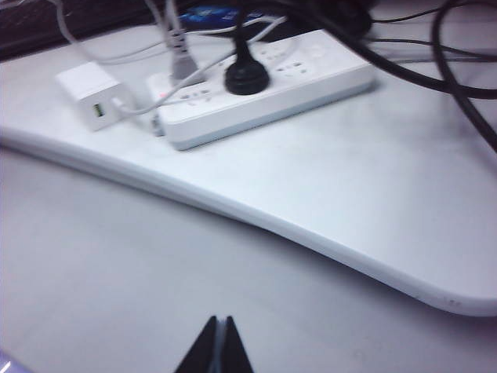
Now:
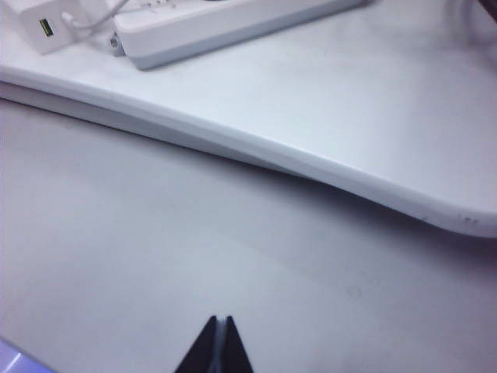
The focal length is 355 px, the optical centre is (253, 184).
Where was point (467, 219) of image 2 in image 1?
[452, 301]
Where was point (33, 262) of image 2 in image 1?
[82, 318]
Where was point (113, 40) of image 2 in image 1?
[154, 121]
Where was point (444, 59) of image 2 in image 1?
[439, 147]
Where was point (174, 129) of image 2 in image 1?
[206, 205]
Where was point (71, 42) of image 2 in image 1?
[118, 120]
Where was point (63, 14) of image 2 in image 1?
[114, 99]
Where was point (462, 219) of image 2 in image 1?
[447, 301]
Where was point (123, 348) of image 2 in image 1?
out of view
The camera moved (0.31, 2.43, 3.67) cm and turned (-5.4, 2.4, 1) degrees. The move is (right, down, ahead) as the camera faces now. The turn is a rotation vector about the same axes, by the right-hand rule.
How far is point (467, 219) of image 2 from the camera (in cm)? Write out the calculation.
In image 1: (452, 301)
Lens distortion: small
With the camera's turn undone = (452, 301) rotated by (5.4, -2.4, -1) degrees = (430, 260)
Parallax in y = 260 - 219 = 41 px
Pixels from centre = 260 - 184 = 76 px
Depth = (focal length × move down - pixels from centre × move ahead) / parallax = (355 × 2.43 - 76 × 3.67) / 41 = (862.65 - 278.92) / 41 = 583.73 / 41 = 14.2 cm
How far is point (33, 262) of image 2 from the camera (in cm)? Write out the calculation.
In image 1: (82, 318)
Lens distortion: small
With the camera's turn undone = (82, 318) rotated by (5.4, -2.4, -1) degrees = (71, 286)
Parallax in x = 71 - 33 = 38 px
Pixels from centre = 71 - 253 = -182 px
Depth = (focal length × move right - pixels from centre × move ahead) / parallax = (355 × 0.31 - (-182) × 3.67) / 38 = (110.05 - (-667.94)) / 38 = 777.99 / 38 = 20.5 cm
